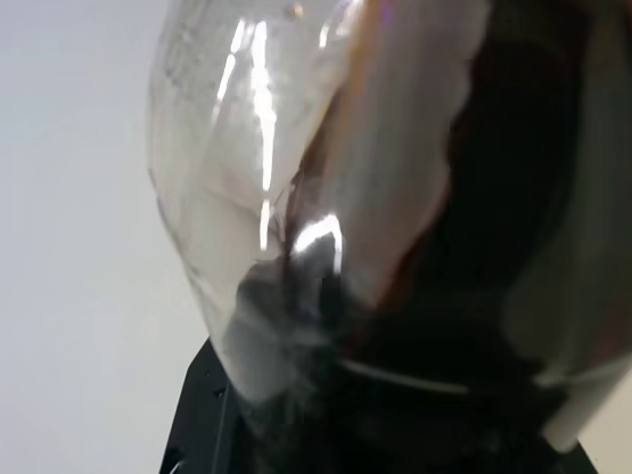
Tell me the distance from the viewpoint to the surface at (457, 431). ~6.0 centimetres.
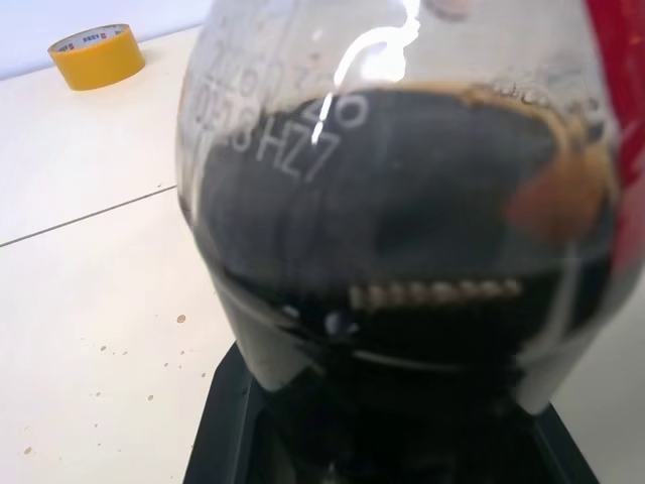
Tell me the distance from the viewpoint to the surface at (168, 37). ~49.3 centimetres.
